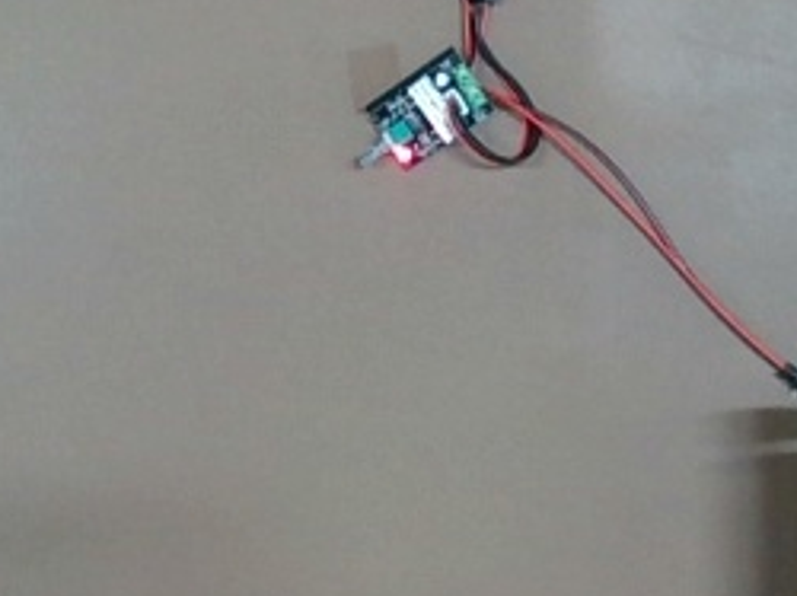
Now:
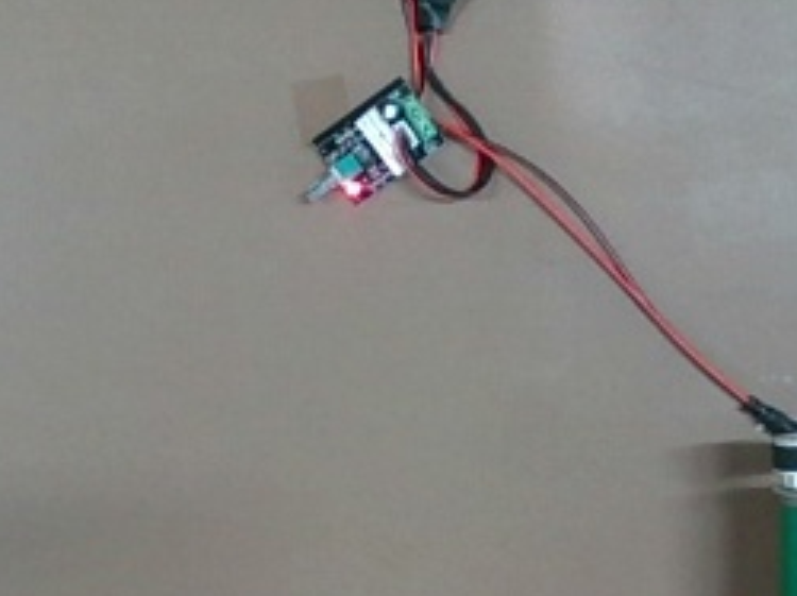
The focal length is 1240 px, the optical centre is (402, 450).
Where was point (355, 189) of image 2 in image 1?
[406, 155]
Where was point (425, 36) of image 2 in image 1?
[477, 7]
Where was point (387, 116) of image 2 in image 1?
[438, 84]
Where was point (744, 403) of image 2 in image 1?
[780, 369]
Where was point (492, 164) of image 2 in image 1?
[539, 132]
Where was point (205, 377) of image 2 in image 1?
[257, 336]
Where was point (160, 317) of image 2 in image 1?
[215, 276]
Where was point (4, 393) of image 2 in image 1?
[63, 348]
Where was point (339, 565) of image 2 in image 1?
[383, 521]
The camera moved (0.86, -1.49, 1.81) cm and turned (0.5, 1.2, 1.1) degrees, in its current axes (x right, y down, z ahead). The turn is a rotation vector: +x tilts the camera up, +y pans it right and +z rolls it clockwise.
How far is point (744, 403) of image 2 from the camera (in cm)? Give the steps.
Match in image 1: (780, 369)
Lens distortion: small
Without the rotation = (780, 369) rotated by (-0.5, -1.2, -1.1) degrees = (750, 373)
Disparity in y = 373 - 403 = -30 px
Pixels from centre = 373 - 450 = -77 px
Depth = (focal length * move down - pixels from centre * move ahead) / disparity = (1240 * (-1.49) - (-77) * 1.81) / (-30) = (-1847.6 - (-139.37)) / (-30) = -1708.23 / (-30) = 56.9 cm
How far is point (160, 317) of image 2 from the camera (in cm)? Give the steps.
Match in image 1: (215, 276)
Lens distortion: small
Without the rotation = (215, 276) rotated by (-0.5, -1.2, -1.1) degrees = (185, 290)
Disparity in y = 290 - 317 = -27 px
Pixels from centre = 290 - 450 = -160 px
Depth = (focal length * move down - pixels from centre * move ahead) / disparity = (1240 * (-1.49) - (-160) * 1.81) / (-27) = (-1847.6 - (-289.6)) / (-27) = -1558 / (-27) = 57.7 cm
